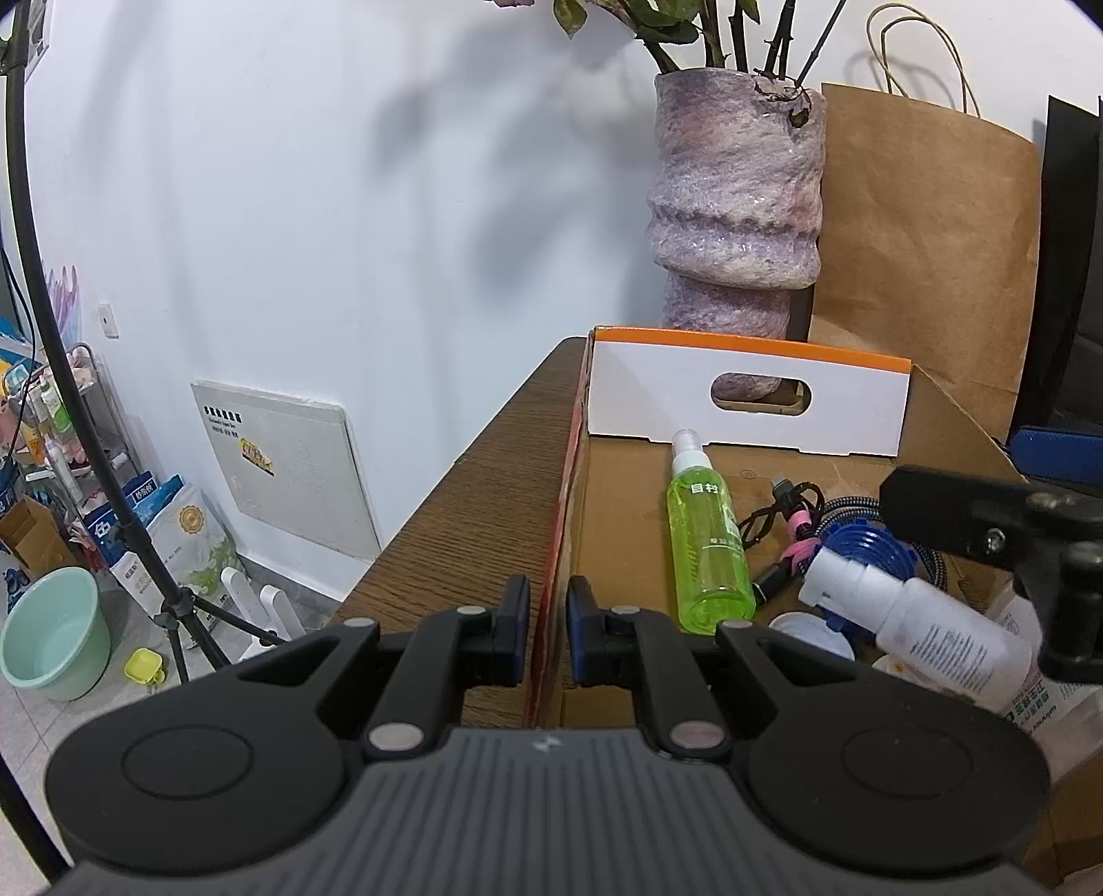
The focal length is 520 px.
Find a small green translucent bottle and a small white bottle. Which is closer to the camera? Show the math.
Small green translucent bottle: at (710, 564), depth ≈ 20.0 cm
Small white bottle: at (944, 639), depth ≈ 12.3 cm
Comparison: 12.3 < 20.0
Closer to the camera: small white bottle
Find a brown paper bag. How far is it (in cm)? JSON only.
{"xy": [932, 194], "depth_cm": 26.9}
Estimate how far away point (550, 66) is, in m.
0.37
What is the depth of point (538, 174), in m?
0.44
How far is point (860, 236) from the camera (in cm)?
31.7
